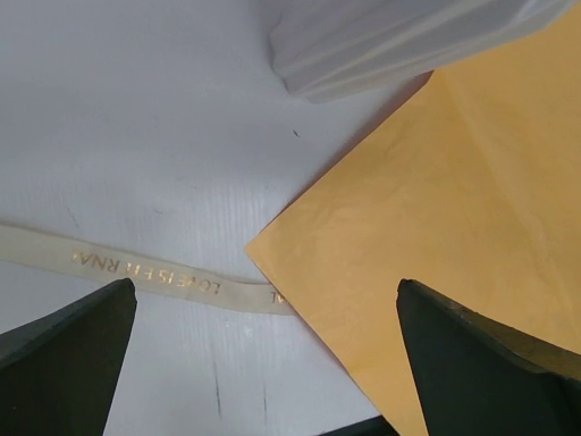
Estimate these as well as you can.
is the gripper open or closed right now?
it's open
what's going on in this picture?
a gripper is open above a pale surface where a cream ribbon with gold lettering runs under a flat orange-yellow sheet, with something whitish and folded at the top.
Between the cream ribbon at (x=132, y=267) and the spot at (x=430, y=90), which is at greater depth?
It would be the spot at (x=430, y=90).
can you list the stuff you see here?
orange-yellow sheet, cream ribbon with gold letters, whitish folded item, two dark gripper fingers
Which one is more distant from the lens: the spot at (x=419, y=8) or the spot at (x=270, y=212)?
Looks like the spot at (x=270, y=212).
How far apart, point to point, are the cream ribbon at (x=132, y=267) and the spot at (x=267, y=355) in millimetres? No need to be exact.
~133 mm
